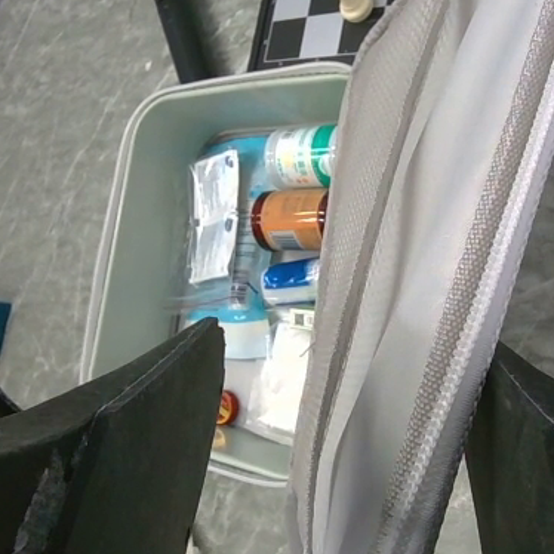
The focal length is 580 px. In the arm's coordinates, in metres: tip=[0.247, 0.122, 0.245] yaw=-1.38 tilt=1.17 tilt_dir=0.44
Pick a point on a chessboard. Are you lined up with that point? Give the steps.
Chessboard: pixel (302, 28)
Where the gripper would land, going straight down: (553, 366)
Gap right in the picture ≈ -0.167 m
Gap up in the picture ≈ 0.267 m
Picture right, in the arm's axes = (cos(yaw), sin(yaw)) = (cos(-1.38), sin(-1.38)) = (0.190, -0.982)
Picture up, in the arm's axes = (-sin(yaw), cos(yaw)) = (0.982, 0.190)
Move = gap right · picture right + gap up · picture up = -0.167 · (0.190, -0.982) + 0.267 · (0.982, 0.190) = (0.230, 0.215) m
Target = tip + move = (0.247, 0.122) + (0.230, 0.215) = (0.477, 0.337) m
Length of the move = √(0.230² + 0.215²) = 0.315 m
Lined up (within 0.02 m)? 0.315 ≥ 0.02, so no
